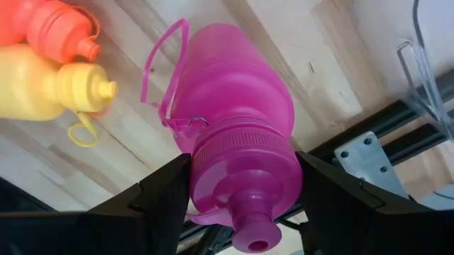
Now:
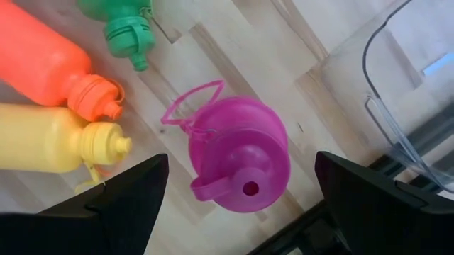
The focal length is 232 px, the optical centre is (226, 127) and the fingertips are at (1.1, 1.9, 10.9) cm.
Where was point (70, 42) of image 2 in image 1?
out of view
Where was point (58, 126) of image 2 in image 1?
[25, 71]
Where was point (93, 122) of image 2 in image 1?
[68, 63]
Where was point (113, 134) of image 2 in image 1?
[93, 78]
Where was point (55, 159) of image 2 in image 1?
[32, 107]
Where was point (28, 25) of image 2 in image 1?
out of view
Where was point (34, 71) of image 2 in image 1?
out of view
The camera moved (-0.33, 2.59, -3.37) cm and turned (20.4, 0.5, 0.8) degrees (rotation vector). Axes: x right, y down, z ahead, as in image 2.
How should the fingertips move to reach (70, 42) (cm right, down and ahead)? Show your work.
Same point in image 1: out of view, so can't triangulate
Depth by eye: about 23.7 cm
Right of the camera: about -16.1 cm
Down from the camera: about -8.8 cm
Offset = (right, down, depth) - fingertips = (-16.1, -8.8, 23.7) - (1.1, 1.9, 10.9) = (-17.2, -10.7, 12.8) cm
Between the fingers? no
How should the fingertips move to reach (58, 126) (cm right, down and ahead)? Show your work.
Same point in image 1: (25, 71)
Lens distortion: small
With the camera's turn undone = (25, 71) rotated by (-20.4, -0.5, -0.8) degrees = (25, 157)
Parallax in x = 25 - 58 = -33 px
Pixels from centre = 25 - 226 = -201 px
Depth = (focal length * move right - pixels from centre * move ahead) / parallax = (232 * (-0.33) - (-201) * (-3.37)) / (-33) = (-76.56 - 677.37) / (-33) = -753.93 / (-33) = 22.8 cm
Right of the camera: about -16.7 cm
Down from the camera: about -0.1 cm
Offset = (right, down, depth) - fingertips = (-16.7, -0.1, 22.8) - (1.1, 1.9, 10.9) = (-17.8, -2.0, 11.9) cm
Between the fingers? no
